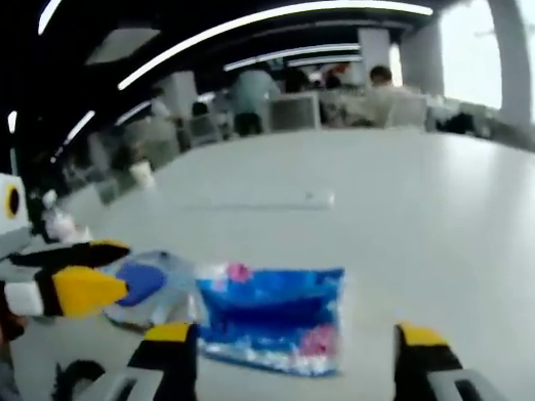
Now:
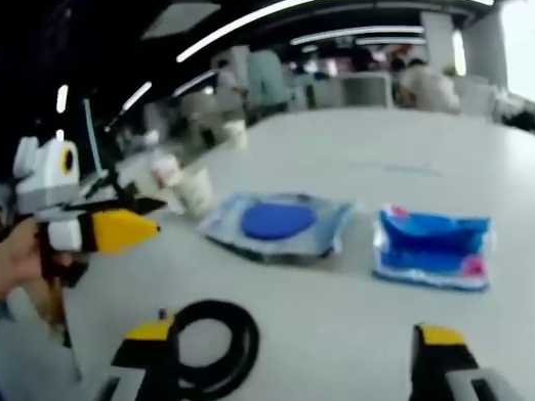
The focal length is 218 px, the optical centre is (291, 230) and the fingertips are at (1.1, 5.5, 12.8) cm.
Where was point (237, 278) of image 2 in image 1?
[103, 342]
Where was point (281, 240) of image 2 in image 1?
[131, 307]
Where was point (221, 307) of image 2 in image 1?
[92, 367]
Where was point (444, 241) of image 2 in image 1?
[286, 311]
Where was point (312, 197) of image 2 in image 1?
[170, 255]
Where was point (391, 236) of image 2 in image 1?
[211, 310]
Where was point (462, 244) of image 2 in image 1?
[310, 314]
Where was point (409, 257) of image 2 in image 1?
[246, 332]
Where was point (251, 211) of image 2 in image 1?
[120, 272]
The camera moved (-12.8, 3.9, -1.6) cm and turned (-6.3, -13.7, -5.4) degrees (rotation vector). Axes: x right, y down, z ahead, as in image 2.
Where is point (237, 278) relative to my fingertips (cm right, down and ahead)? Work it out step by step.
Same point in image 1: (103, 342)
Lens distortion: too large to triangulate
Depth ≈ 23.9 cm
Right of the camera ≈ -6.2 cm
Down from the camera ≈ 5.5 cm
Offset = (right, down, depth) − fingertips = (-6.2, 5.5, 23.9) − (1.1, 5.5, 12.8) = (-7.3, 0.0, 11.1) cm
If I closed now, would that point be between the fingertips? no
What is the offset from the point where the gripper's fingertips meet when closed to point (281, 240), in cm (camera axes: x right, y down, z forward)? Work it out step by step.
Same point in image 1: (131, 307)
Lens distortion: too large to triangulate
Depth ≈ 25.8 cm
Right of the camera = (x − centre x) × depth ÷ focal length = (281 − 291) × 25.8 ÷ 218 = -1.2 cm
Down from the camera = (y − centre y) × depth ÷ focal length = (240 − 230) × 25.8 ÷ 218 = 1.2 cm
Offset = (right, down, depth) − fingertips = (-1.2, 1.2, 25.8) − (1.1, 5.5, 12.8) = (-2.3, -4.3, 13.0) cm
If I closed now, would that point be between the fingertips? no
